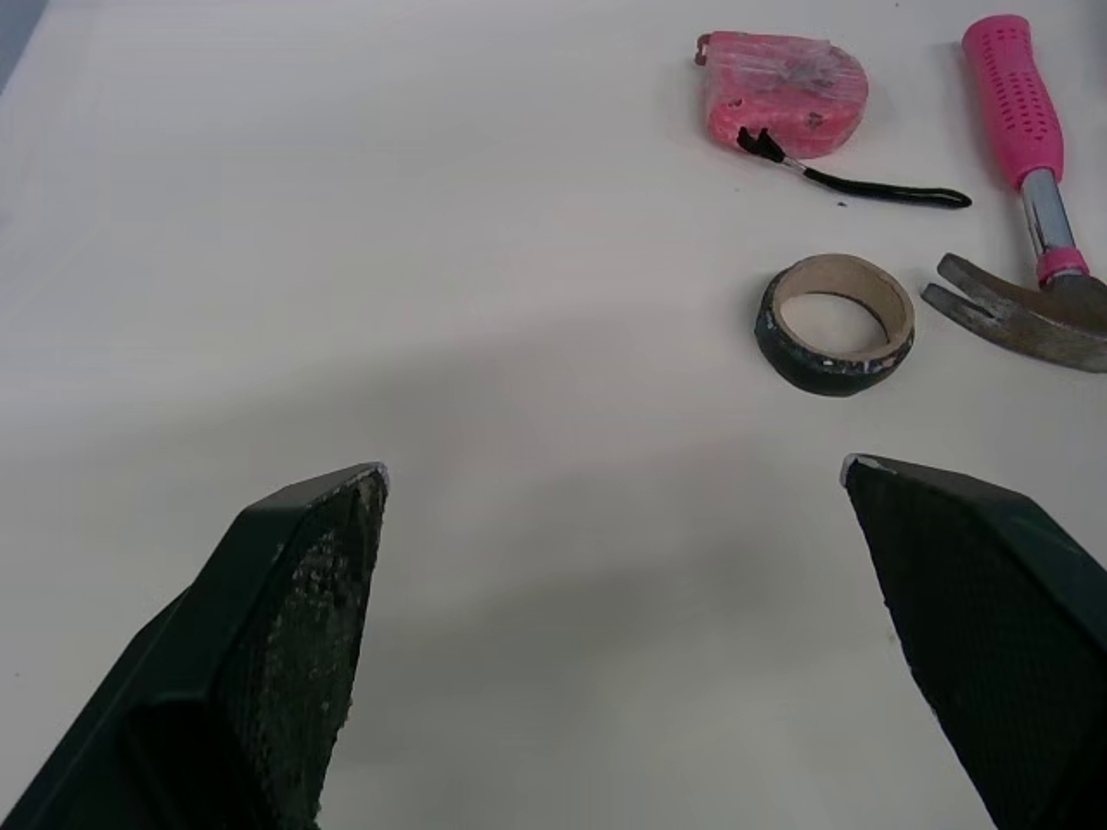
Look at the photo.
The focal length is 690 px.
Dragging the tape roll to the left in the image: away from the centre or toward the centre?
toward the centre
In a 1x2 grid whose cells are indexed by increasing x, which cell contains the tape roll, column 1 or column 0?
column 1
